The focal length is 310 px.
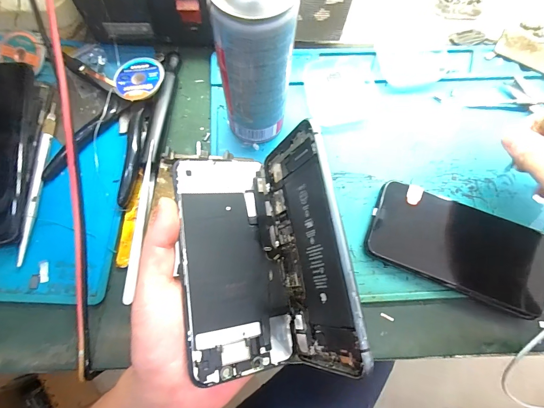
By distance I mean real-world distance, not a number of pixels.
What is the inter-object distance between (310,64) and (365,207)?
15.3cm

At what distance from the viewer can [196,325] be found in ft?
0.62

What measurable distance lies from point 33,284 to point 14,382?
796 mm

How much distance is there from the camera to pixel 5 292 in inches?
9.26

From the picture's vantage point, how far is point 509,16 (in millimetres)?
341

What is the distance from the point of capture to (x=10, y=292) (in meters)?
0.23

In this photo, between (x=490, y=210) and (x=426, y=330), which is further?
(x=490, y=210)

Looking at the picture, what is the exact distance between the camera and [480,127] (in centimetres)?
29.3

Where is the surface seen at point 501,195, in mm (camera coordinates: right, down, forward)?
(205, -7, 274)

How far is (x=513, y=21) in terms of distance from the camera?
34.3 cm

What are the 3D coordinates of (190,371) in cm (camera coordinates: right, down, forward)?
(-4.9, 10.0, 18.2)

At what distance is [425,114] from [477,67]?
0.277 ft

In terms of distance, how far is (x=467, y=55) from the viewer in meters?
0.32

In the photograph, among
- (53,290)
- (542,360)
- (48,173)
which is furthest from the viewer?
(542,360)

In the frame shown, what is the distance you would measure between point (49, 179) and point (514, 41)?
473 millimetres

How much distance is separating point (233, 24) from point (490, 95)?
0.27m

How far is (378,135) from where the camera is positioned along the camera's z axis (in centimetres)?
28.8

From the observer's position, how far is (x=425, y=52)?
31.8 cm

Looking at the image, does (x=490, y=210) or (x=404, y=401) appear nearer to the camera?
(x=490, y=210)

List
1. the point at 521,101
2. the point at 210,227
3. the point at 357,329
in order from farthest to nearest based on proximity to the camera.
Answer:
the point at 521,101 > the point at 210,227 > the point at 357,329

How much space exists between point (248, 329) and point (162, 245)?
0.259 feet

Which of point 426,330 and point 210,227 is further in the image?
point 426,330

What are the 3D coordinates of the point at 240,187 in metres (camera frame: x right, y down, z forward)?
(-0.024, -0.012, 0.230)
